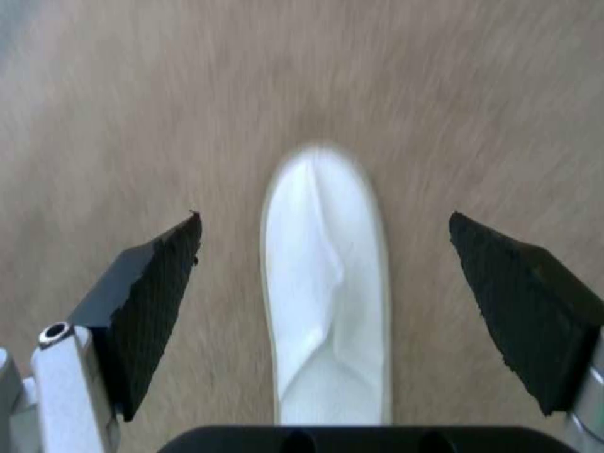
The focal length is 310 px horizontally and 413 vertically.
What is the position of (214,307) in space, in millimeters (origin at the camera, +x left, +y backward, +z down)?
(78, -273, 54)

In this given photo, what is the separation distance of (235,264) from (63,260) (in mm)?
224

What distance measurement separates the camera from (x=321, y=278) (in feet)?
0.713

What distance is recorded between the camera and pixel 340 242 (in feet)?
0.726

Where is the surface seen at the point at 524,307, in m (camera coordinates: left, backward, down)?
(-0.064, -0.086, 0.017)

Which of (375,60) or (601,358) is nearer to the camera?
(601,358)

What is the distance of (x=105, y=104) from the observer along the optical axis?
1.353 ft

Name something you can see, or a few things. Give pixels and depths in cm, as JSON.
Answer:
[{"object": "white slipper", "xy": [327, 283], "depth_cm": 21.5}]

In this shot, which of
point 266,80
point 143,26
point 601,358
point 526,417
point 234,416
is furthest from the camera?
point 143,26

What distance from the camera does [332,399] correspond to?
0.198m

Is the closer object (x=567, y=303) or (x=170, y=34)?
(x=567, y=303)

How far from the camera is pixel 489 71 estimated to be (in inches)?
10.24

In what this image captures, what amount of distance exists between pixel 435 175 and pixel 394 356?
11.4 centimetres

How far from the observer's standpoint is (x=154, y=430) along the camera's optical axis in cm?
25.6

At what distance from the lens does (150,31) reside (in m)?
0.431

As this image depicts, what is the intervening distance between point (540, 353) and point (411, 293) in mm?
148

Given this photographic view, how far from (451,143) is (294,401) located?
19.7cm

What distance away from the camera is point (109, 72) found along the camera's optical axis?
0.433 m
